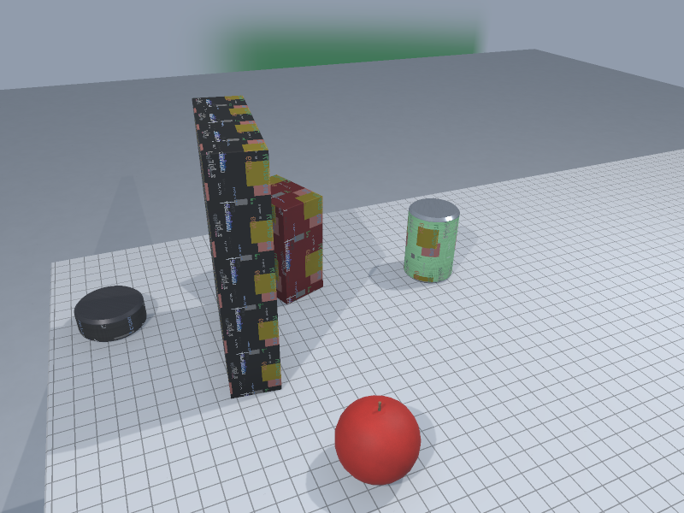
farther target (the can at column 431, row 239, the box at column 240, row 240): can
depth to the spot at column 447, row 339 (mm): 715
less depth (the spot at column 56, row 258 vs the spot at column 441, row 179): spot at column 56, row 258
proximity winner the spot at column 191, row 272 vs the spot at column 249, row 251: spot at column 249, row 251
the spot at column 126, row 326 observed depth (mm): 698
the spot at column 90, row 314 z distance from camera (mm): 692
